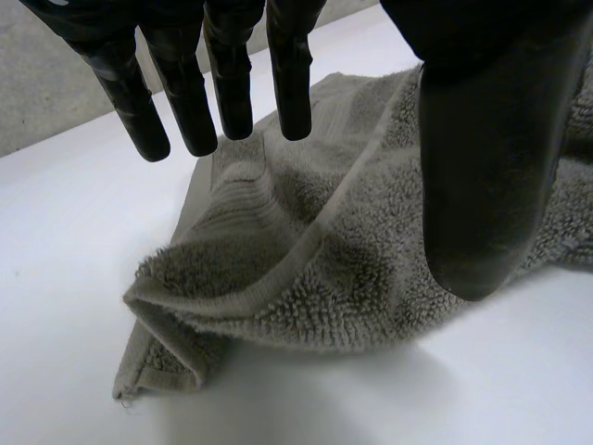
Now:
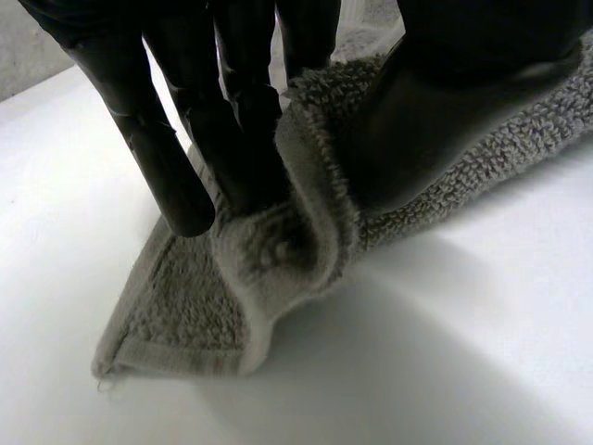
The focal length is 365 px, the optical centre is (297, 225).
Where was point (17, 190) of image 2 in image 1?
[21, 260]
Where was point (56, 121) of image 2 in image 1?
[62, 187]
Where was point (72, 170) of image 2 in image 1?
[77, 243]
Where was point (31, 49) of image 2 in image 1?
[41, 110]
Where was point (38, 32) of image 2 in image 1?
[50, 95]
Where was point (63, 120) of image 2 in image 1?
[68, 186]
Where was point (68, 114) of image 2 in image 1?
[73, 180]
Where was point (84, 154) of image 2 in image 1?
[89, 227]
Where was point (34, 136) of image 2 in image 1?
[39, 201]
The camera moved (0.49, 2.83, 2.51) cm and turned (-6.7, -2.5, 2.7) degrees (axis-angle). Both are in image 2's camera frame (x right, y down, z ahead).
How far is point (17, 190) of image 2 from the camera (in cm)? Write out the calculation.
In image 1: (21, 260)
Lens distortion: small
Corrected for the turn = (21, 260) rotated by (6.7, 2.5, -2.7) degrees = (48, 229)
Parallax in y = 229 - 190 = 39 px
Pixels from centre = 229 - 225 = 4 px
Depth = (focal length × move down - pixels from centre × move ahead) / parallax = (365 × 2.83 - 4 × 2.51) / 39 = (1032.95 - 10.04) / 39 = 1022.91 / 39 = 26.2 cm
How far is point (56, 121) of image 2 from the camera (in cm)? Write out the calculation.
In image 1: (62, 187)
Lens distortion: small
Corrected for the turn = (62, 187) rotated by (6.7, 2.5, -2.7) degrees = (78, 156)
Parallax in y = 156 - 121 = 35 px
Pixels from centre = 156 - 225 = -69 px
Depth = (focal length × move down - pixels from centre × move ahead) / parallax = (365 × 2.83 - (-69) × 2.51) / 35 = (1032.95 - (-173.19)) / 35 = 1206.14 / 35 = 34.5 cm
